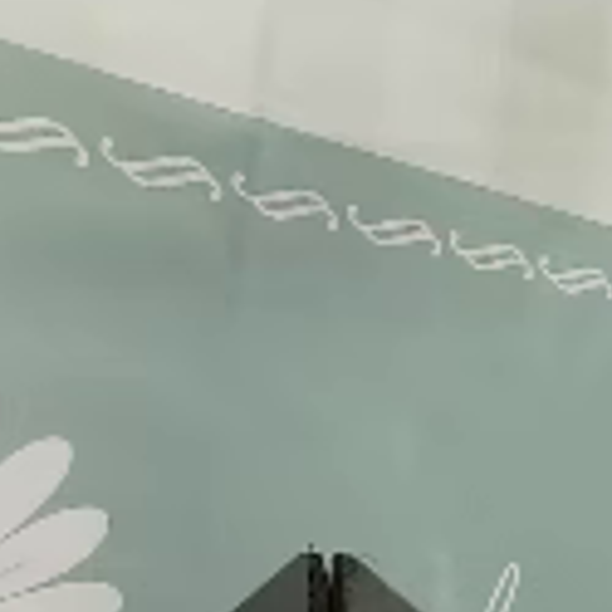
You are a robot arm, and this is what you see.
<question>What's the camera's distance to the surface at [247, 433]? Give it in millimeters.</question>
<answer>299 mm</answer>
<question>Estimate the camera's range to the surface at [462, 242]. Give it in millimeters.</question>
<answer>336 mm</answer>
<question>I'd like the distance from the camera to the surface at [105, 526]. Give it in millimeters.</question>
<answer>278 mm</answer>
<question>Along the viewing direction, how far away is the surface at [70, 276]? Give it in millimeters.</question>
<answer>275 mm</answer>
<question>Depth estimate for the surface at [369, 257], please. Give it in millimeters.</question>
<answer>319 mm</answer>
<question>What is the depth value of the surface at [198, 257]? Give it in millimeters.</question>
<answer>293 mm</answer>
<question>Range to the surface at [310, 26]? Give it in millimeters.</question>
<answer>310 mm</answer>
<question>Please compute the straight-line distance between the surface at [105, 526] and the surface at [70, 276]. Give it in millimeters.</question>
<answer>59 mm</answer>
